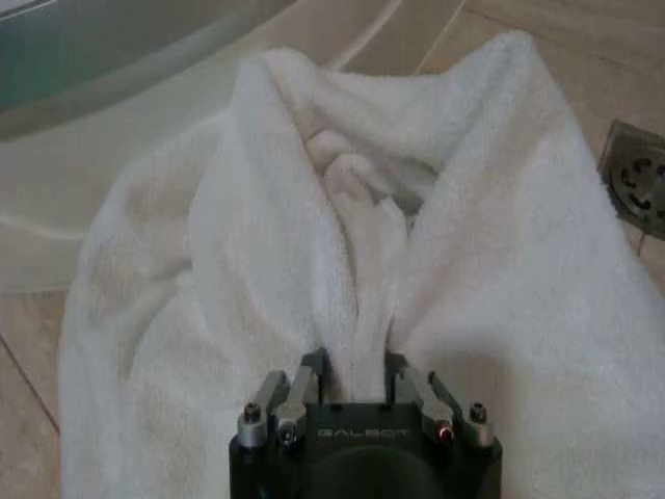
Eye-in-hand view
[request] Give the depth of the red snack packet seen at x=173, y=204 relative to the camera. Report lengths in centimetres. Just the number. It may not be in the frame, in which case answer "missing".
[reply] missing
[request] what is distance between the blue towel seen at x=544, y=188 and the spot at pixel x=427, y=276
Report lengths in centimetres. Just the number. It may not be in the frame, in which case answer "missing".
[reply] missing
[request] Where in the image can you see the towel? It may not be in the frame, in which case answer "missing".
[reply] x=313, y=239
